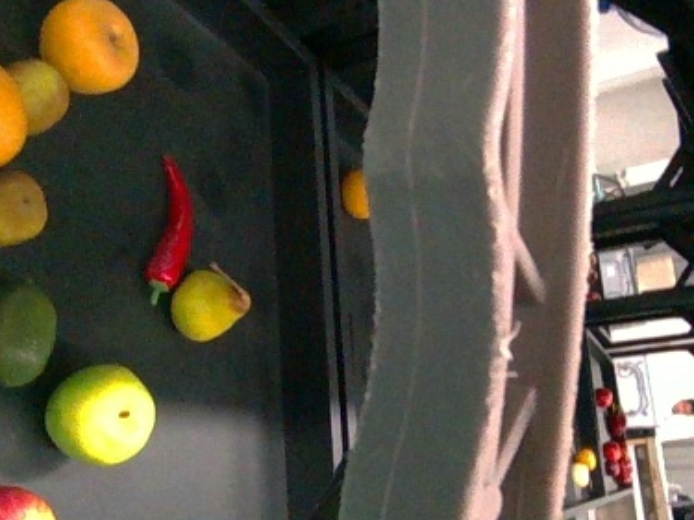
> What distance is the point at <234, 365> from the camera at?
82.1 centimetres.
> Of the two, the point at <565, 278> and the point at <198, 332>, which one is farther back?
The point at <198, 332>.
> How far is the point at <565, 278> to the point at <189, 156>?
78.9 centimetres.
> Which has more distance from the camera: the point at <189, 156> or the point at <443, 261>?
The point at <189, 156>.
